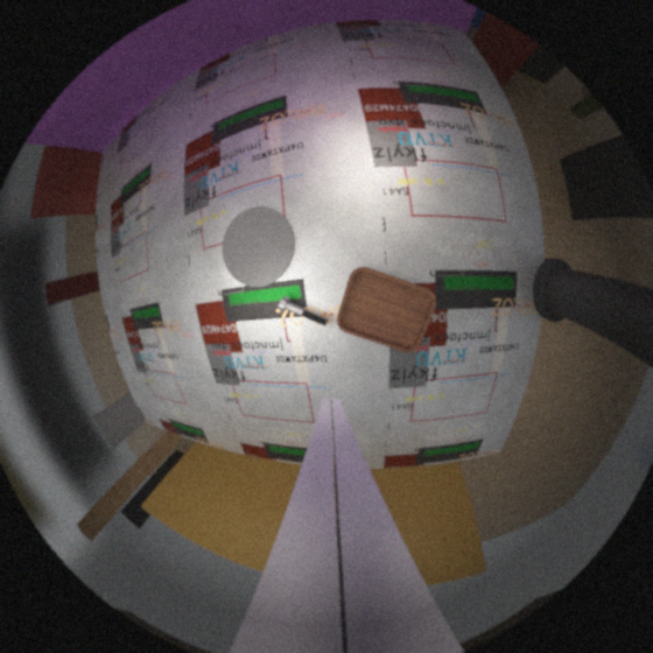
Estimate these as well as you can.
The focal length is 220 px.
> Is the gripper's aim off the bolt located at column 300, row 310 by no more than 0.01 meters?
no
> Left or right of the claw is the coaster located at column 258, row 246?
My answer: left.
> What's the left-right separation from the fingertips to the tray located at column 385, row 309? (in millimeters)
Should be 67 millimeters right.
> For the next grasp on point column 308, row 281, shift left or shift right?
Going by the photo, left.
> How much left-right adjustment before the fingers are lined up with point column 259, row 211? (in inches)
3.3 inches left to line up with point column 259, row 211.
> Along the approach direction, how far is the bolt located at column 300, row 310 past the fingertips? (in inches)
Close to 6.0 inches.
